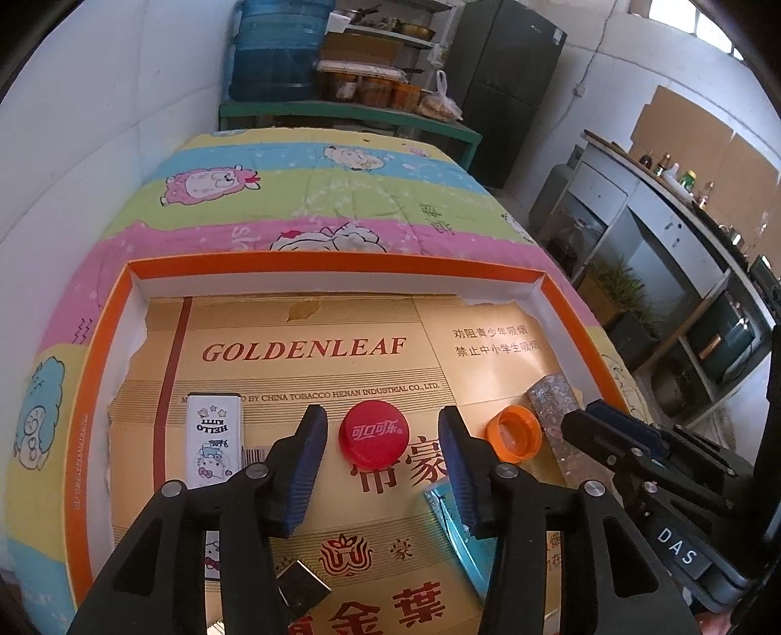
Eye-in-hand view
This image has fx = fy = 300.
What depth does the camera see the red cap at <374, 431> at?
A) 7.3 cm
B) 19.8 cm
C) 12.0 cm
C

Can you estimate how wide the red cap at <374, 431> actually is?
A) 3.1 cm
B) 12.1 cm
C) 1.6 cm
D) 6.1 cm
A

